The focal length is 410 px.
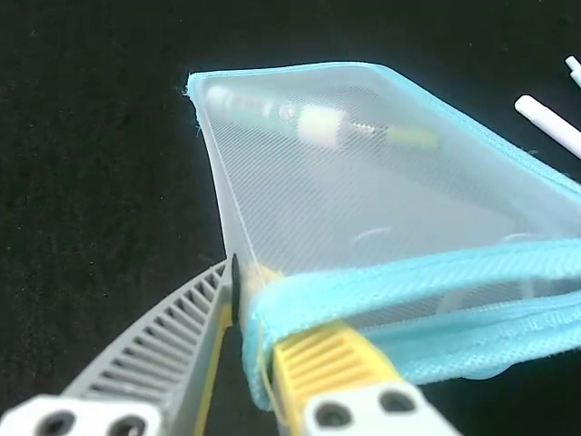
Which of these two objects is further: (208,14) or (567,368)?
(208,14)

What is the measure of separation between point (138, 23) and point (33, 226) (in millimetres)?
166

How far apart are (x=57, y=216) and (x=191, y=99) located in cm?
11.4

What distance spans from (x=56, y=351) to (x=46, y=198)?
0.09 metres

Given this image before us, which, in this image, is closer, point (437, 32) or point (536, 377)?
point (536, 377)

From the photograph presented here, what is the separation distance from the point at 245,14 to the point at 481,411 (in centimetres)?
30.2

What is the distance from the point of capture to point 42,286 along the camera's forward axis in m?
0.24

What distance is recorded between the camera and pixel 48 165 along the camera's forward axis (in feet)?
0.88

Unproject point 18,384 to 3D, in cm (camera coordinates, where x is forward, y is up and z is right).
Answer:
(22.4, -9.3, -14.2)

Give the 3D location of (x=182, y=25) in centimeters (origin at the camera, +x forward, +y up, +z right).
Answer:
(30.9, 13.9, -7.2)

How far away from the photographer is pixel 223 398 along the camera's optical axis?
8.73 inches

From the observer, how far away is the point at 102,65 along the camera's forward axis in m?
0.30

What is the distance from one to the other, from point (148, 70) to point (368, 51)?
0.520 feet

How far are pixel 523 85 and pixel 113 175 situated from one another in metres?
0.29

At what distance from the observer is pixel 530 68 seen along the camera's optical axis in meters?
0.30

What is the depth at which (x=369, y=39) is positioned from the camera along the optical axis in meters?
0.30

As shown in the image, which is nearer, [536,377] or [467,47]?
[536,377]

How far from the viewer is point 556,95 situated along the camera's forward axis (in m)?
0.29

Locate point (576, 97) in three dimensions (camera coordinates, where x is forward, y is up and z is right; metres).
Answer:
(0.288, 0.080, 0.208)

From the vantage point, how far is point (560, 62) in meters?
0.30

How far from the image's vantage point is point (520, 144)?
275 millimetres
